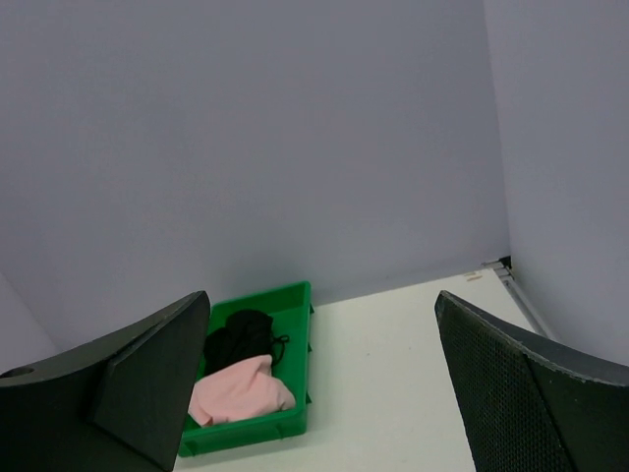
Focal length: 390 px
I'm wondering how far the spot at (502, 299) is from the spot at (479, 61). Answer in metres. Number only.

0.443

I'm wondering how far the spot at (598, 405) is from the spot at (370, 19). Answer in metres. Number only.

0.741

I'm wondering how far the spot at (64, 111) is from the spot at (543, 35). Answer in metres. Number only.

0.854

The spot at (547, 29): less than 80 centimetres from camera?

Yep.

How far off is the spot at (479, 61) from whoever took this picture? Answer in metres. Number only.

0.695

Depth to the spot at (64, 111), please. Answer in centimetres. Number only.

76.9

